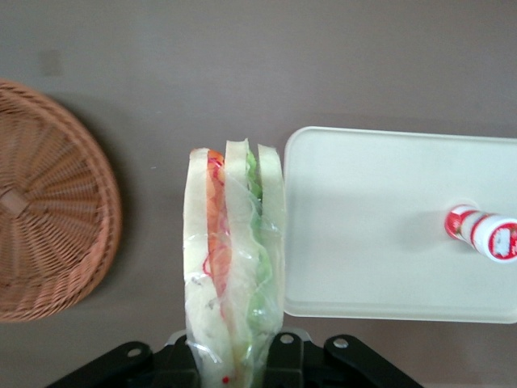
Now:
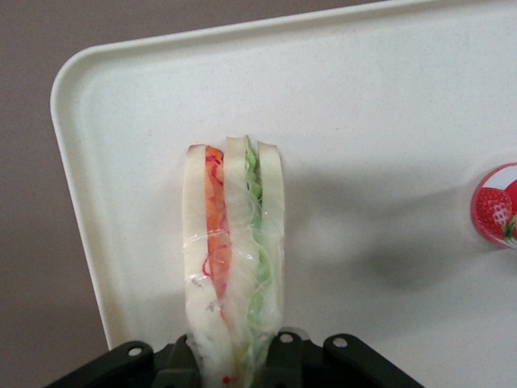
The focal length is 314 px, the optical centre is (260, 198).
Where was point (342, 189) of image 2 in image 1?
[392, 200]
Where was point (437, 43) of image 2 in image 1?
[441, 148]
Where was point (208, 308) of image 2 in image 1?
moved
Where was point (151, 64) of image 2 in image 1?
[326, 132]
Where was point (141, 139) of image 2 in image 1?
[313, 162]
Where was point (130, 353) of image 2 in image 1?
on the gripper
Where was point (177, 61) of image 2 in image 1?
[337, 133]
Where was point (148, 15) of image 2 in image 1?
[328, 111]
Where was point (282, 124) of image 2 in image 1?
[374, 168]
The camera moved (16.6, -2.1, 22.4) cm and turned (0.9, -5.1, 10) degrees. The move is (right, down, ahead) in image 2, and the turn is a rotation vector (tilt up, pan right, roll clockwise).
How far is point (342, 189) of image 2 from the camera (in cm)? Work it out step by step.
In image 1: (392, 200)
Lens distortion: small
With the camera's turn undone = (392, 200) rotated by (-0.9, 5.1, -10) degrees = (425, 179)
Disparity in x = 425 - 342 = 83 px
Pixels from centre = 425 - 260 = 165 px
Depth = (focal length · move right - pixels from centre · move ahead) / disparity = (314 · 16.6 - 165 · 22.4) / 83 = (5212.4 - 3696) / 83 = 1516.4 / 83 = 18.3 cm
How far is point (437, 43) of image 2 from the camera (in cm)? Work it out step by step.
In image 1: (441, 148)
Lens distortion: small
With the camera's turn undone = (441, 148) rotated by (-0.9, 5.1, -10) degrees = (468, 116)
Disparity in y = 116 - 43 = 73 px
Pixels from centre = 116 - 198 = -82 px
Depth = (focal length · move down - pixels from centre · move ahead) / disparity = (314 · (-2.1) - (-82) · 22.4) / 73 = (-659.4 - (-1836.8)) / 73 = 1177.4 / 73 = 16.1 cm
